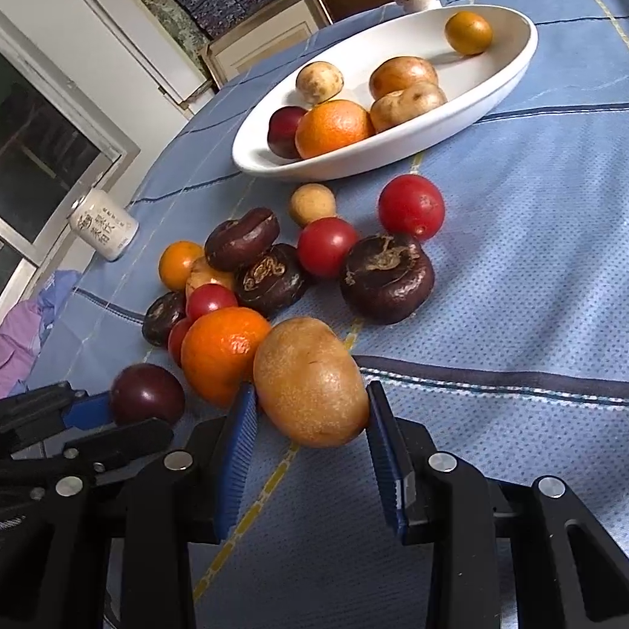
1. Packing a shelf left to right in the order shown in the photo, does the brown oval fruit seen at (x=308, y=380) go in before or after the tan-yellow round fruit seen at (x=469, y=34)?
before
2. Scanning this photo from top to bottom, which do you reach first, the tan-yellow round fruit seen at (x=469, y=34) or the brown oval fruit seen at (x=308, y=380)?
the tan-yellow round fruit
3. If the white oval bowl seen at (x=513, y=42) were pushed a little toward the left edge of the frame, would it get farther from the centre?
no
4. Is a rightward sweep from the image centre the one that risks meeting the tan-yellow round fruit seen at (x=469, y=34)?
yes
5. In a nearest-first ordering of the brown oval fruit seen at (x=308, y=380) and the tan-yellow round fruit seen at (x=469, y=34) by distance from the camera, would placing the tan-yellow round fruit seen at (x=469, y=34) second be wrong or correct?
correct
6. If this image were displayed normally, would the part of the white oval bowl seen at (x=513, y=42) show up on the left or right half?
right
